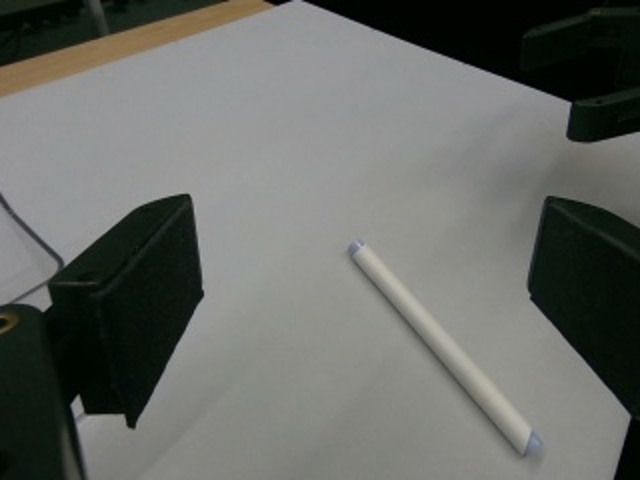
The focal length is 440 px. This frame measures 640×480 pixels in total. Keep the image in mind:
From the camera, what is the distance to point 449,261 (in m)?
0.28

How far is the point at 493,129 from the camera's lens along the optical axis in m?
0.40

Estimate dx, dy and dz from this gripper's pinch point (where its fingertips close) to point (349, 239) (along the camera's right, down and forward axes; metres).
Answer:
(0.006, -0.003, 0.180)

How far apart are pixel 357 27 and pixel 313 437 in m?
0.49

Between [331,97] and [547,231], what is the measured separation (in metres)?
0.36

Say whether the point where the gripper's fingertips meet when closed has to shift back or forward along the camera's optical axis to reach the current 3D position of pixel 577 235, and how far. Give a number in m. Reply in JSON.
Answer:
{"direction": "back", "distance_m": 0.027}

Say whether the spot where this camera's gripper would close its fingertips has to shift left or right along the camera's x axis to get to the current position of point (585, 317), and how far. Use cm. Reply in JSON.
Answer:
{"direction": "right", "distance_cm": 3.9}

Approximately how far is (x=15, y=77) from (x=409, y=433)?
491mm

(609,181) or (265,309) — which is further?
(609,181)

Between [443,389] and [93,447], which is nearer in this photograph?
[93,447]

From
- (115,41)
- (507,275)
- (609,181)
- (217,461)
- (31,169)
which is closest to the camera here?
(217,461)

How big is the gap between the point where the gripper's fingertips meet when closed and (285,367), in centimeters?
13.6

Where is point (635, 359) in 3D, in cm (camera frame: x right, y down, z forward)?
(5.5, 2.1, 7.4)

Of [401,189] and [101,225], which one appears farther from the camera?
[401,189]

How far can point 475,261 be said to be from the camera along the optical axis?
0.28 m

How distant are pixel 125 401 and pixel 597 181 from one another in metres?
0.39

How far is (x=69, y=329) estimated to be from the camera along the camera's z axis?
70 mm

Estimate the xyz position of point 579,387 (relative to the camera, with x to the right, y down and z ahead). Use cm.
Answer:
(13.8, 7.8, 22.5)

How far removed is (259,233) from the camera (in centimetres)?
29.1

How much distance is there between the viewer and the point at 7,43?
179.5cm

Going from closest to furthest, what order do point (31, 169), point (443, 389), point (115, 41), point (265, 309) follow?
1. point (443, 389)
2. point (265, 309)
3. point (31, 169)
4. point (115, 41)

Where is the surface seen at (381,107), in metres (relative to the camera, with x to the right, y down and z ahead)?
(0.058, -0.127, 0.411)

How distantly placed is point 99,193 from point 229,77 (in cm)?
19.0

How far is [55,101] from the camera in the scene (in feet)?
1.26

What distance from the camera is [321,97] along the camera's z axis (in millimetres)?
418

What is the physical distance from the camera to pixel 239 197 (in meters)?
0.31

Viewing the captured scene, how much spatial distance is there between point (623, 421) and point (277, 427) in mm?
174
